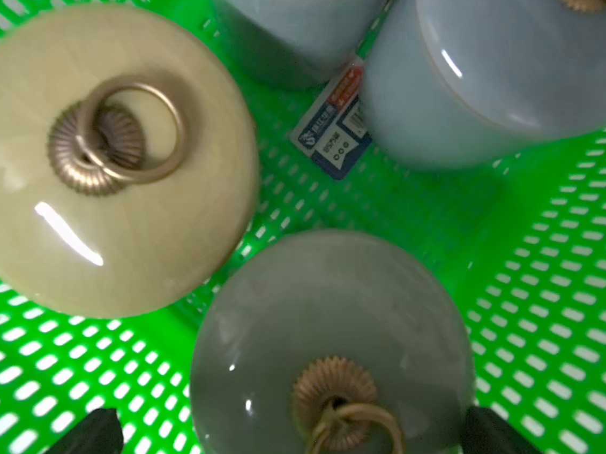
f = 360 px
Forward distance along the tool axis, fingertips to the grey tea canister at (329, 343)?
In the gripper's forward direction, the gap from the tips to the grey tea canister at (329, 343) measures 0.5 centimetres.

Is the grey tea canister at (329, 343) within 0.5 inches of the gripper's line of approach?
No.

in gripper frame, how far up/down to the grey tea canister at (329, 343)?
In the gripper frame, the vertical correction needed to align with the grey tea canister at (329, 343) is 2.2 centimetres up.

